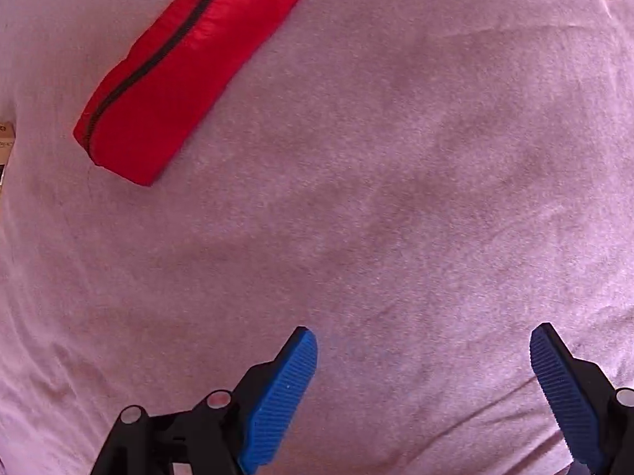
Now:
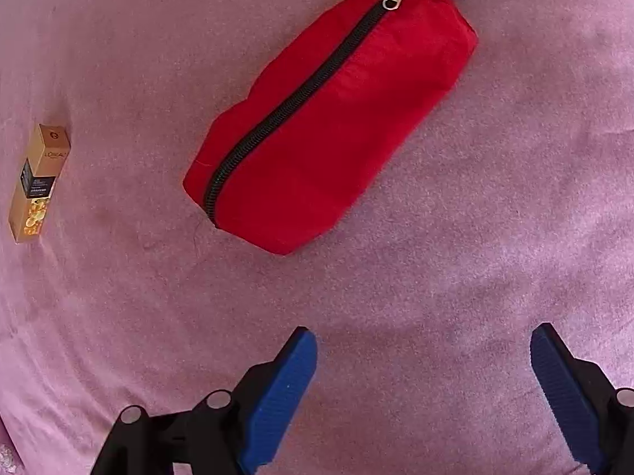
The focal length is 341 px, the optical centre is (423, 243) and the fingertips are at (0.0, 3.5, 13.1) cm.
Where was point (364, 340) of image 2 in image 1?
[209, 256]
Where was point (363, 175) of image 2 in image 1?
[203, 106]
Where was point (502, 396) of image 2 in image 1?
[351, 315]
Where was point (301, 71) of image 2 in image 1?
[161, 32]
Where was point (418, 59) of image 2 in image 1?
[254, 3]
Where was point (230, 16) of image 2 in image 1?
[127, 5]
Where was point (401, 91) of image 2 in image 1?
[234, 30]
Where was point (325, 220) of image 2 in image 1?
[172, 149]
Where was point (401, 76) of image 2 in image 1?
[235, 18]
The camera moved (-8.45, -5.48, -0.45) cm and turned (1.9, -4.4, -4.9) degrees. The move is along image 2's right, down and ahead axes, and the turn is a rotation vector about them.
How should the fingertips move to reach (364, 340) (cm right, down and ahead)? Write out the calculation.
Match in image 1: (209, 256)
Lens distortion: too large to triangulate
Estimated depth: about 19.7 cm
Right of the camera: about -3.6 cm
Down from the camera: about 5.8 cm
Offset = (right, down, depth) - fingertips = (-3.6, 5.8, 19.7) - (0.0, 3.5, 13.1) = (-3.6, 2.3, 6.6) cm
Between the fingers? no
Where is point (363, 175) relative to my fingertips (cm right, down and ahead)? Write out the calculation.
Match in image 1: (203, 106)
Lens distortion: too large to triangulate
Estimated depth: about 18.3 cm
Right of the camera = (x - centre x) * depth / focal length = (363 - 423) * 18.3 / 341 = -3.2 cm
Down from the camera = (y - centre y) * depth / focal length = (175 - 243) * 18.3 / 341 = -3.6 cm
Offset = (right, down, depth) - fingertips = (-3.2, -3.6, 18.3) - (0.0, 3.5, 13.1) = (-3.2, -7.1, 5.2) cm
Between the fingers? no
